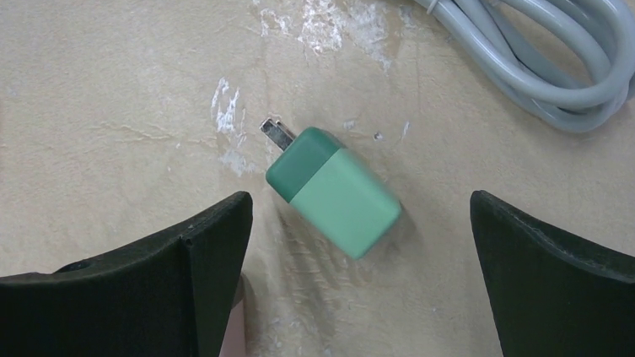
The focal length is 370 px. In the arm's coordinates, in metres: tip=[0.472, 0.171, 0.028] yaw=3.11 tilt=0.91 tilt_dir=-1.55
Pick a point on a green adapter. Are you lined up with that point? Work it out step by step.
Green adapter: pixel (324, 181)
Where the gripper would land, going straight down: (360, 197)
Offset right in the picture ≈ -0.010 m
Offset up in the picture ≈ 0.008 m
Picture right, in the arm's axes = (cos(yaw), sin(yaw)) = (cos(3.11), sin(3.11)) = (-1.000, 0.032)
Picture up, in the arm's axes = (-sin(yaw), cos(yaw)) = (-0.032, -1.000)
Move = offset right * picture right + offset up * picture up = -0.010 * (-1.000, 0.032) + 0.008 * (-0.032, -1.000) = (0.010, -0.008) m
Target = tip + move = (0.472, 0.171) + (0.010, -0.008) = (0.482, 0.163) m
Distance to move = sqrt(0.010^2 + (-0.008)^2) = 0.013 m
Lined up (within 0.02 m)? 0.013 < 0.02, so yes
